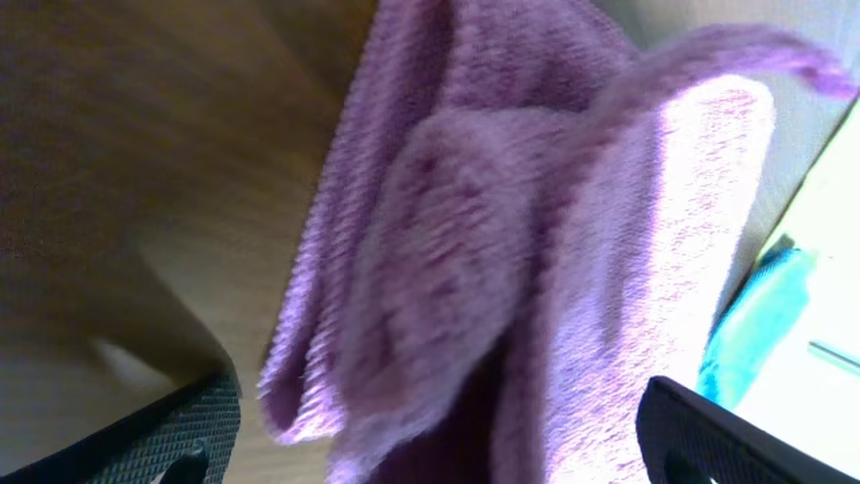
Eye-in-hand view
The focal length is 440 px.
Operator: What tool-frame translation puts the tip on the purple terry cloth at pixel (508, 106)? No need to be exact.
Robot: The purple terry cloth is 2cm to the right, 6cm up and 2cm forward.
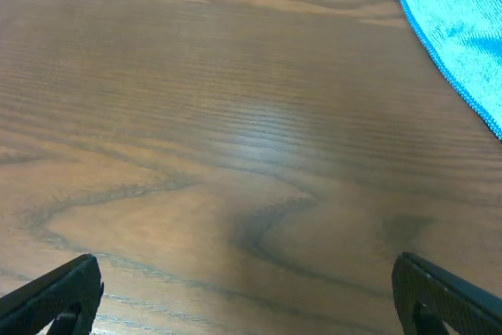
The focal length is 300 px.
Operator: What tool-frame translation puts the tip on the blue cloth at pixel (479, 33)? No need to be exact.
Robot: The blue cloth is 20cm to the right, 7cm up and 21cm forward.
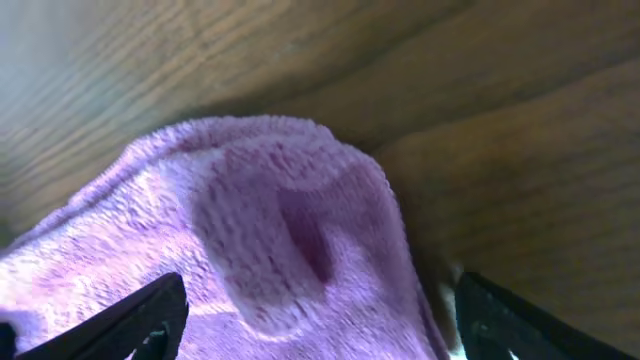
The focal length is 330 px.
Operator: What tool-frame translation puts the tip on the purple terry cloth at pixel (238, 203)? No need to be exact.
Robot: The purple terry cloth is 2cm to the left, 3cm up and 0cm forward.
